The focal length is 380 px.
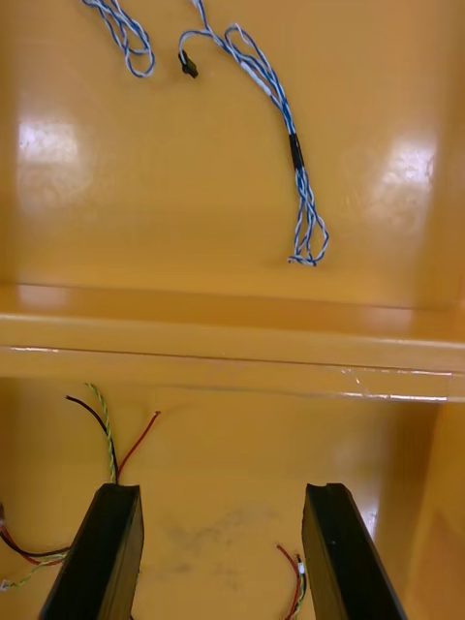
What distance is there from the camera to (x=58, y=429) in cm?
24.7

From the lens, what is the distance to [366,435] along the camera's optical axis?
0.835 feet

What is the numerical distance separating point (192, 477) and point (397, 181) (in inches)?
8.96

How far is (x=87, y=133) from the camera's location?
216 mm

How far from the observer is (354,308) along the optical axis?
0.23 metres

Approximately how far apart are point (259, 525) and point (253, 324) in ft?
0.54

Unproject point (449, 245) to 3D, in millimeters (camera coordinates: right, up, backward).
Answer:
(138, 39, -233)

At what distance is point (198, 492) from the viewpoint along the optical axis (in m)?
0.26

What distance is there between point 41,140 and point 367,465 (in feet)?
0.95

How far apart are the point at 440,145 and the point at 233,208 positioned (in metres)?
0.13

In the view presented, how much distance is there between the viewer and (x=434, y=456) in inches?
10.02

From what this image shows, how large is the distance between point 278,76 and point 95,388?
21.5 centimetres

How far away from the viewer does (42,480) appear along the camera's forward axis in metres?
0.25

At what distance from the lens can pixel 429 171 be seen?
0.23 m

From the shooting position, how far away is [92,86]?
0.694ft

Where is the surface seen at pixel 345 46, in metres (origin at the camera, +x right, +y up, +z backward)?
(0.067, 0.147, -0.210)

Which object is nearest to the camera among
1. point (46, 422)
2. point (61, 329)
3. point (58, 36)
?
point (61, 329)

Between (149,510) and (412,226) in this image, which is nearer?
(412,226)

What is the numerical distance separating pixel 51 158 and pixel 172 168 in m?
0.07

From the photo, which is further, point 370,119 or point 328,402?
point 328,402

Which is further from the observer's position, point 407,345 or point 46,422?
point 46,422

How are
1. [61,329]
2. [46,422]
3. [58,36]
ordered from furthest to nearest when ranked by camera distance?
[46,422], [58,36], [61,329]

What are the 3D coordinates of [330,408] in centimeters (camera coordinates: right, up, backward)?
(7.0, -6.5, -25.1)
